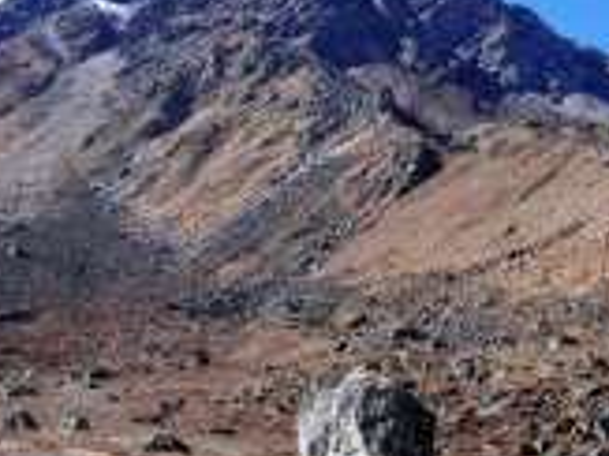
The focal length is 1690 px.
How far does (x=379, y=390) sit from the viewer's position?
48.9m

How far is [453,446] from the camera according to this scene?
240ft

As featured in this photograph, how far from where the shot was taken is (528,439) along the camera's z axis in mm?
72838

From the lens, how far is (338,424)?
5004 centimetres

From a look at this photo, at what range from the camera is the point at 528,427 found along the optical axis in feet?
245

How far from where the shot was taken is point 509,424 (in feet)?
249
